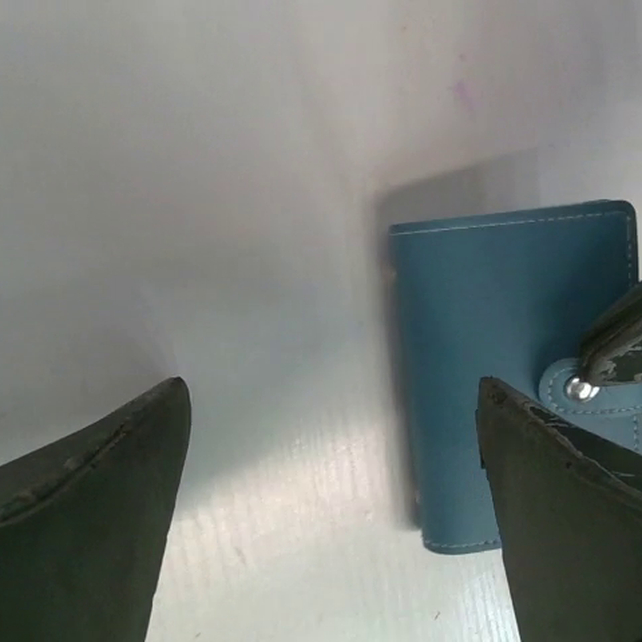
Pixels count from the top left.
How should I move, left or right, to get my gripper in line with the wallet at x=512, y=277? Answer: Confirmed: right.
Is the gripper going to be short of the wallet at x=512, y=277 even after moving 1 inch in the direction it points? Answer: Yes.
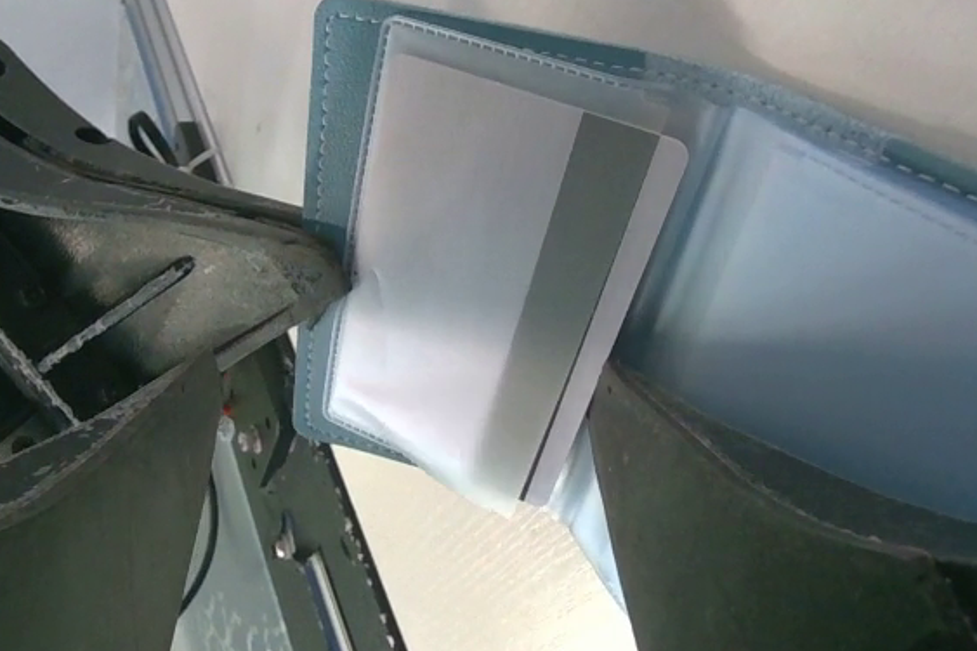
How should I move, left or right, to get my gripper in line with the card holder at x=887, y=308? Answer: Confirmed: right.
